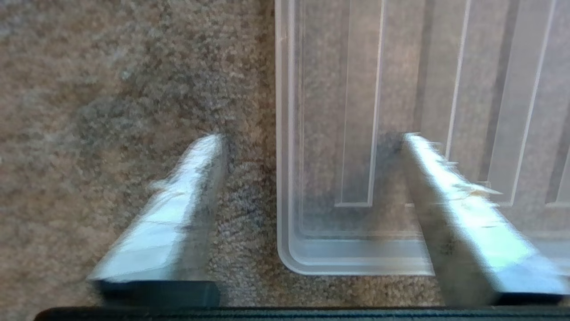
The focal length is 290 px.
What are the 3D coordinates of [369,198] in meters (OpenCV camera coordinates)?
(0.038, 0.017, 0.134)

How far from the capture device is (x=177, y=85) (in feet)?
0.41

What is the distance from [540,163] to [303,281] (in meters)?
0.12

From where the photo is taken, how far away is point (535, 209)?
0.436 ft

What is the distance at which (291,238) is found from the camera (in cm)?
13.8

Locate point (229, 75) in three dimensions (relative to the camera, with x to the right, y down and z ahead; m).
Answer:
(-0.025, -0.037, 0.124)

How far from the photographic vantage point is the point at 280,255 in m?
0.14

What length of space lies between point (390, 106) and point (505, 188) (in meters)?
0.07

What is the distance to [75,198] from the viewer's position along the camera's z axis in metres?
0.14

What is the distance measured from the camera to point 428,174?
0.09 meters

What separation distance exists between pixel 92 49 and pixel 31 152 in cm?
5.6

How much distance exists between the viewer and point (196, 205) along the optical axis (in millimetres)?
78

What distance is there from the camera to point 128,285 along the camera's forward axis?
0.06m

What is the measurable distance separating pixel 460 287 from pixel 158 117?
0.13 metres

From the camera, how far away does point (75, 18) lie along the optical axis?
119 mm

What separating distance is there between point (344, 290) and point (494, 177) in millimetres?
89

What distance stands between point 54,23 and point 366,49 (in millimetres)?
132

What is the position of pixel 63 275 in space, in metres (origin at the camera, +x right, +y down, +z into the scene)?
(-0.113, 0.057, 0.143)
